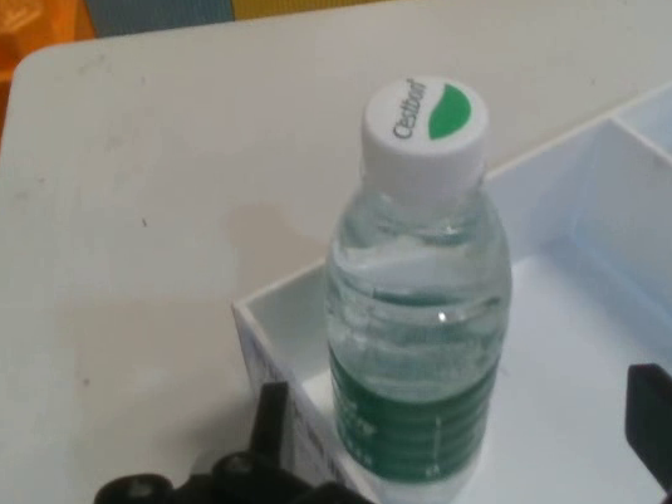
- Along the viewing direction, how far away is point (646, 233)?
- 36.6 centimeters
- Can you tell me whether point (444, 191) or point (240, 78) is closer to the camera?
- point (444, 191)
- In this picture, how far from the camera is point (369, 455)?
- 27.6 centimeters
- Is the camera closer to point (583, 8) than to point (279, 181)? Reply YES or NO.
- NO
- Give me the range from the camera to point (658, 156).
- 34.1 centimeters
